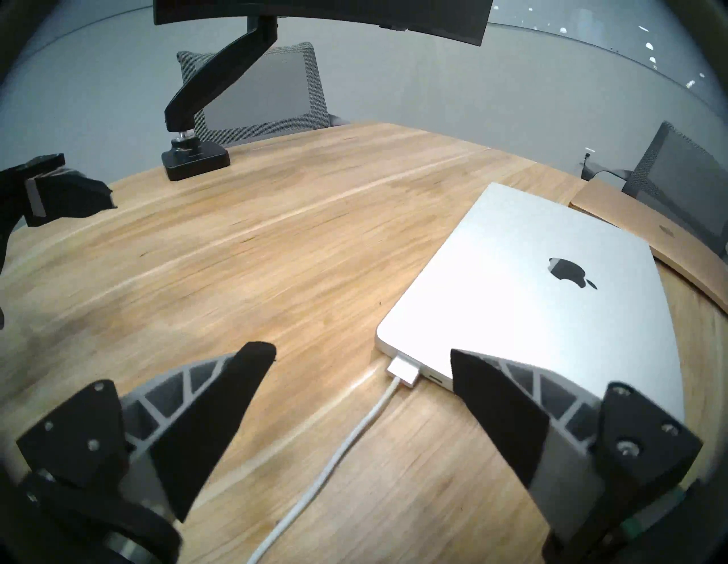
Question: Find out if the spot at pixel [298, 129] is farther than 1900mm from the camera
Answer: No.

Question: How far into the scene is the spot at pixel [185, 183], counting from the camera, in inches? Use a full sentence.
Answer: The depth of the spot at pixel [185, 183] is 15in.

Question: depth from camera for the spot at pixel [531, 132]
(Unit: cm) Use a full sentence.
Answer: In camera coordinates, the spot at pixel [531, 132] has a depth of 187cm.

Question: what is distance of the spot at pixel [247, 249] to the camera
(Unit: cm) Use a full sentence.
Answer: The spot at pixel [247, 249] lies at roughly 26cm from the camera.

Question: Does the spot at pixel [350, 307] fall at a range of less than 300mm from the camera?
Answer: Yes.

